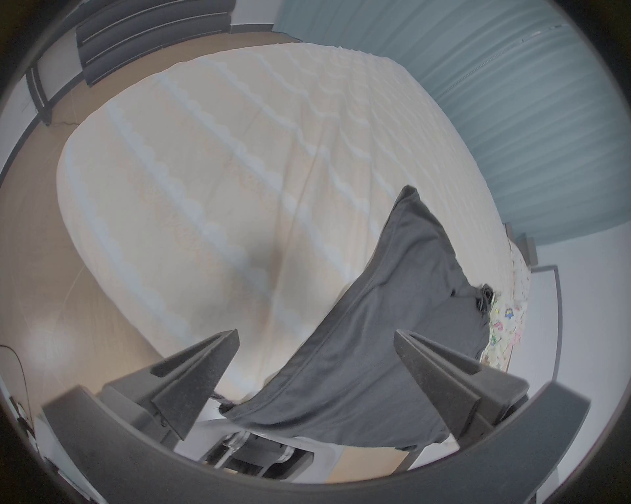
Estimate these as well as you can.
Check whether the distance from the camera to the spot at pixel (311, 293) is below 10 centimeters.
No
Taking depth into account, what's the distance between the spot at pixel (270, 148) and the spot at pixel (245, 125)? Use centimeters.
It comes to 4.3 centimeters.
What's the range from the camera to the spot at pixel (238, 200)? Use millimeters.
144 millimeters, roughly.
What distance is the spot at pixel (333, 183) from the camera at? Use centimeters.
It's 19.2 centimeters away.
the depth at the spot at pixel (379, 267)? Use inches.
It's roughly 7.4 inches from the lens.
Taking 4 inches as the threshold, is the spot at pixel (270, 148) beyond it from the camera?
Yes
